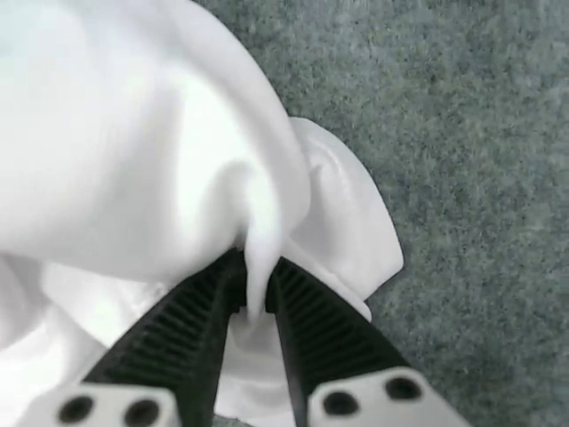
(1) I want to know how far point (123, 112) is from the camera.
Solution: ~12.1 cm
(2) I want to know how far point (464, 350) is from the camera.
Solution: ~15.5 cm
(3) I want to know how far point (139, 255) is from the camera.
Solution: ~12.7 cm
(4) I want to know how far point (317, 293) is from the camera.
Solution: ~10.9 cm
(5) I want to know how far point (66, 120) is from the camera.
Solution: ~12.0 cm
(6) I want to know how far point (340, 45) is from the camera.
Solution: ~14.5 cm
